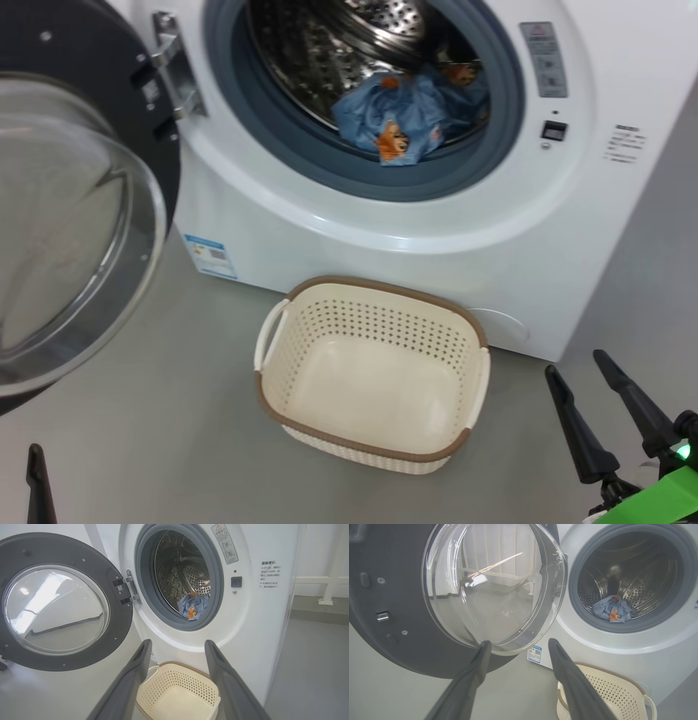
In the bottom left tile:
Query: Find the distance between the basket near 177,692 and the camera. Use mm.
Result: The basket near 177,692 sits about 632 millimetres away.
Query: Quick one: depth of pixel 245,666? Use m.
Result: That's 0.372 metres.
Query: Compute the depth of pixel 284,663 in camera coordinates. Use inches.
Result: Estimated at 24.8 inches.
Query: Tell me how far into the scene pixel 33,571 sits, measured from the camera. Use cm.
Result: Close to 36.3 centimetres.
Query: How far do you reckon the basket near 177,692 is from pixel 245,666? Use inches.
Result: Approximately 14.6 inches.
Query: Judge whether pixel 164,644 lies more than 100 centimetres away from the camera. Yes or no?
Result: No
